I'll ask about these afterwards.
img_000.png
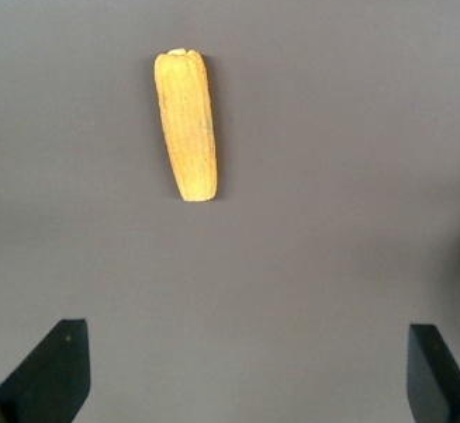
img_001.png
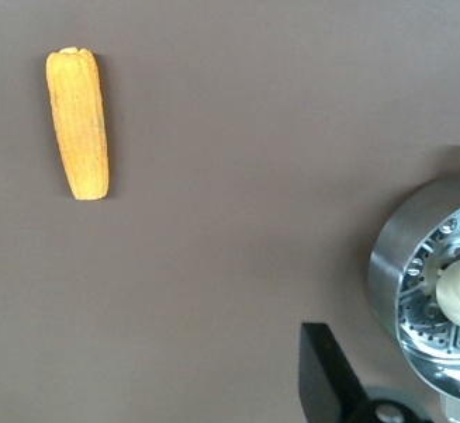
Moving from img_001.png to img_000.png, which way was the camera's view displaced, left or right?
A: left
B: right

A

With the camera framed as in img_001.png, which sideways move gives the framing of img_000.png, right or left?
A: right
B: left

B

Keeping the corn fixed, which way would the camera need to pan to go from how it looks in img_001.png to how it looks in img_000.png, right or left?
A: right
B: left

B

